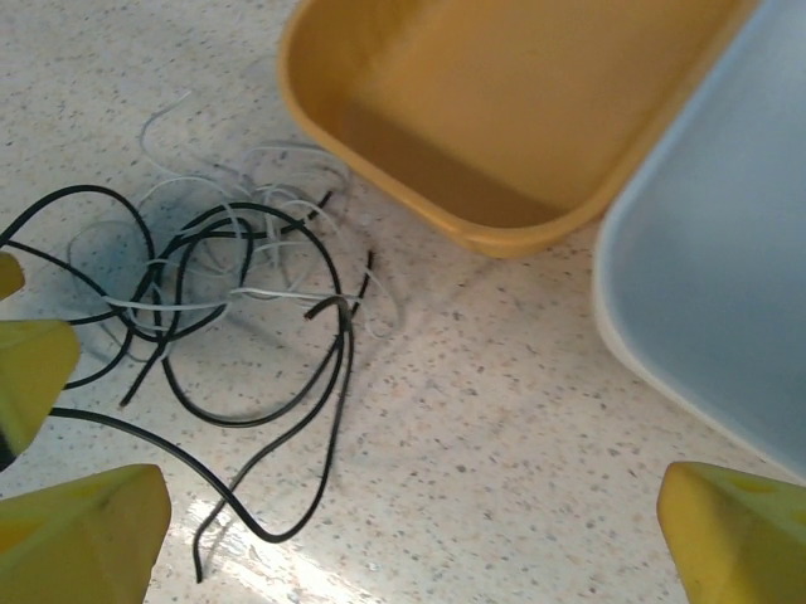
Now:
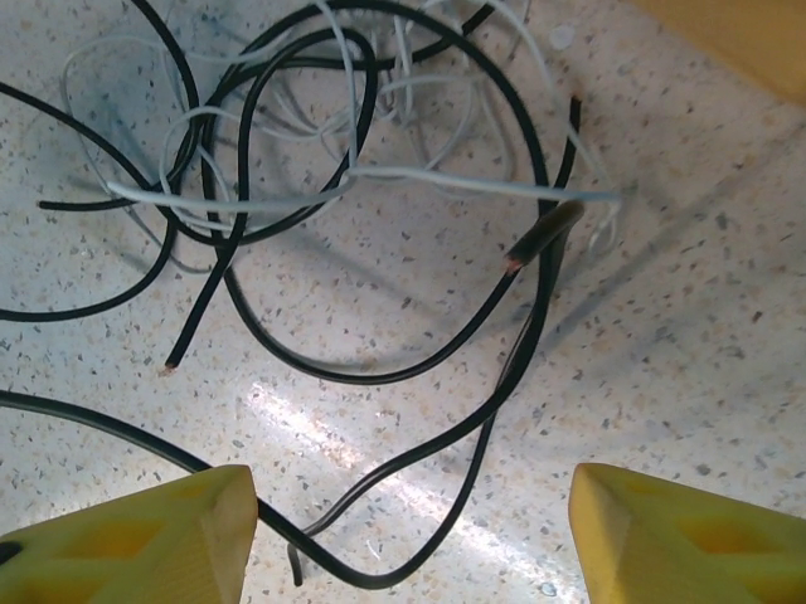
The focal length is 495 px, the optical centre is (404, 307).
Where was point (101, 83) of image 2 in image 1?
[92, 245]
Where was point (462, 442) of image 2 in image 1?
[314, 464]
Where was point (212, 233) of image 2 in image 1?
[156, 334]
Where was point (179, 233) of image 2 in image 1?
[134, 336]
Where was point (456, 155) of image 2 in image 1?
[308, 284]
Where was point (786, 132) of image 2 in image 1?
[483, 267]
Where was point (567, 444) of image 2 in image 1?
[379, 460]
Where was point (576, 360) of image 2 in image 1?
[381, 404]
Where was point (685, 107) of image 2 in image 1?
[431, 255]
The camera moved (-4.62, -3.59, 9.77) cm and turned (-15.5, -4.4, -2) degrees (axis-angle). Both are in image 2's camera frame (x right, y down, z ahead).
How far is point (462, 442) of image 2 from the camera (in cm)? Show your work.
In image 1: (314, 464)
Lens distortion: small
Corrected for the turn = (314, 464) rotated by (15.5, 4.4, 2) degrees = (353, 322)
Disparity in y = 322 - 442 = -120 px
Pixels from centre = 322 - 307 = 15 px
Depth = (focal length × move down - pixels from centre × move ahead) / disparity = (495 × (-3.59) - 15 × 9.77) / (-120) = (-1777.05 - 146.55) / (-120) = -1923.6 / (-120) = 16.0 cm
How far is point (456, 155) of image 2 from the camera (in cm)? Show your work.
In image 1: (308, 284)
Lens distortion: small
Corrected for the turn = (308, 284) rotated by (15.5, 4.4, 2) degrees = (347, 143)
Disparity in x = 347 - 456 = -109 px
Pixels from centre = 347 - 404 = -57 px
Depth = (focal length × move right - pixels from centre × move ahead) / disparity = (495 × (-4.62) - (-57) × 9.77) / (-109) = (-2286.9 - (-556.89)) / (-109) = -1730.01 / (-109) = 15.9 cm
